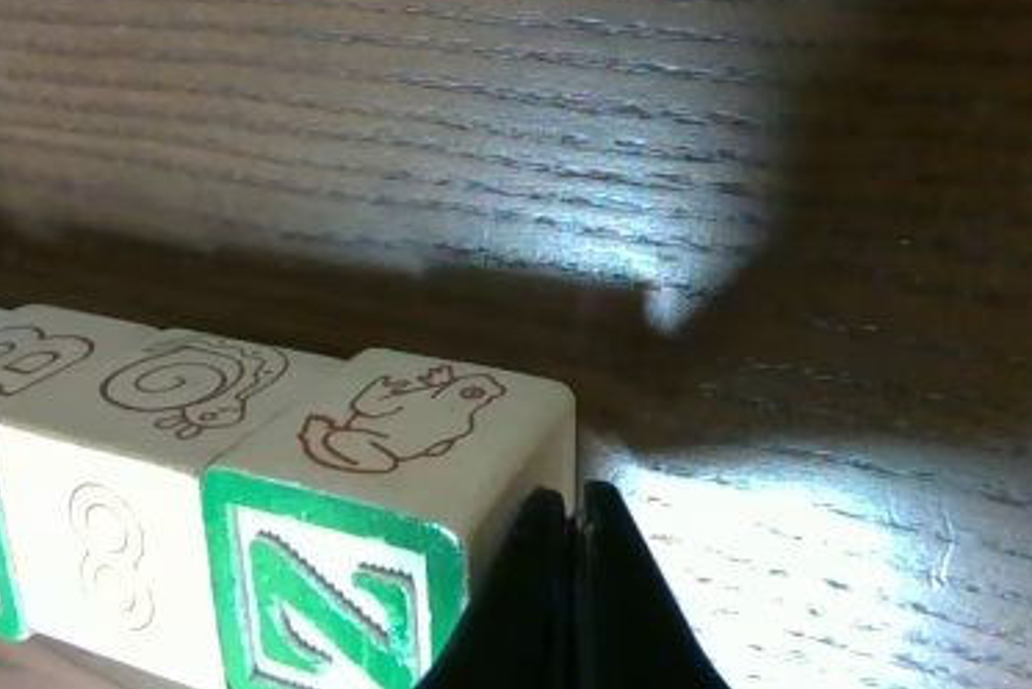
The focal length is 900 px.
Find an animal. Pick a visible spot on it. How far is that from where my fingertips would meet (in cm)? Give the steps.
Where the fingertips would meet: at (551, 561), depth ≈ 9.5 cm
Animal: at (410, 419), depth ≈ 9.4 cm
Forward = object depth - fingertip depth = 9.4 - 9.5 = -0.1 cm
Right of the fingertips ≈ -1.5 cm
Down from the fingertips ≈ -1.5 cm
Straight-line distance = √(forward² + right² + down²) = √((-0.1)² + (-1.5)² + (-1.5)²) = 2.1 cm
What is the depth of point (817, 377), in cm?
9.5
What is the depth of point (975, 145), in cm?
8.3
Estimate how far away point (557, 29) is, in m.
0.094
